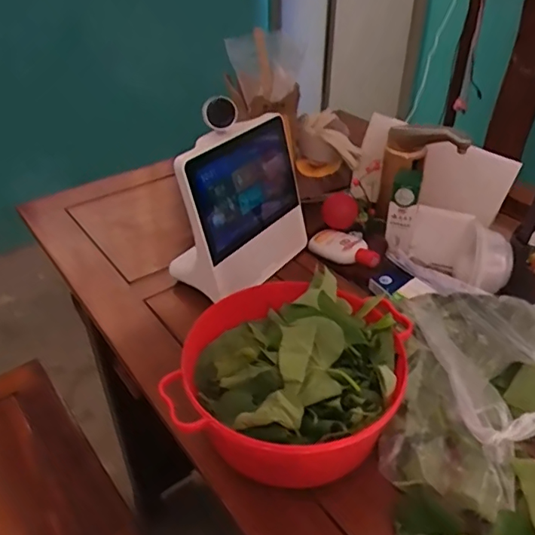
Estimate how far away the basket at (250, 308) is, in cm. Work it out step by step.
Opposite edges: (157, 385), (406, 385)
Physical size: about 24.7 cm
Size in the image = 406 - 157 = 249 px
Focal length: about 520 px
Depth = focal length * physical size / size in the image = 520 * 24.7 / 249 = 51.6 cm
